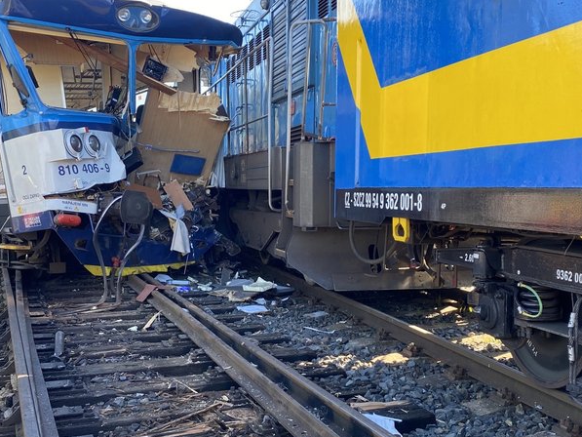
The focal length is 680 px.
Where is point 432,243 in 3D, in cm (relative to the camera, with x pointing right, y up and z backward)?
(109, -20, -532)

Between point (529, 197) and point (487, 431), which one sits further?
point (487, 431)

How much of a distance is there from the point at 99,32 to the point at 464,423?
6.39m

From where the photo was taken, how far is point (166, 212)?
8791mm

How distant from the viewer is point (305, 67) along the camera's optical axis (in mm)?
7526

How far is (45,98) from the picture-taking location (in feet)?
30.4

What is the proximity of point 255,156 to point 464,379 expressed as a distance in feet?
15.9

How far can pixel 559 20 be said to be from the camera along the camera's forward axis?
9.72 ft

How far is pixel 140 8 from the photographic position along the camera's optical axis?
336 inches

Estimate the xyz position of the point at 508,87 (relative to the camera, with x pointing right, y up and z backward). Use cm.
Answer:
(101, 61, -326)

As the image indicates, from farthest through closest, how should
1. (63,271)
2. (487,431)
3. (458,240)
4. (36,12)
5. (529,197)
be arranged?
(63,271)
(36,12)
(458,240)
(487,431)
(529,197)

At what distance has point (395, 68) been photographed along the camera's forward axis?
441 cm

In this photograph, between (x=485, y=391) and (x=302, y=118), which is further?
(x=302, y=118)

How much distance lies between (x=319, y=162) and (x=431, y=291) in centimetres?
254

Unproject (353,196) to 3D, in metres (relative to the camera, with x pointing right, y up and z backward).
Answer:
(0.47, 0.16, -5.23)

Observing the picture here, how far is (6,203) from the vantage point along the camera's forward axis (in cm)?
874

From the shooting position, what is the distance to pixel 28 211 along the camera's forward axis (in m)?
8.01

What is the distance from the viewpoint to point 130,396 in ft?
14.4

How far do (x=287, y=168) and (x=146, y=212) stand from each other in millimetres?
2249

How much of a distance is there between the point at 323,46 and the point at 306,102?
1143 mm

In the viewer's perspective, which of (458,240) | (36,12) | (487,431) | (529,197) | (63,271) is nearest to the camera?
(529,197)

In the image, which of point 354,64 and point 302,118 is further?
point 302,118

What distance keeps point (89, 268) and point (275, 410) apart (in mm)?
5662
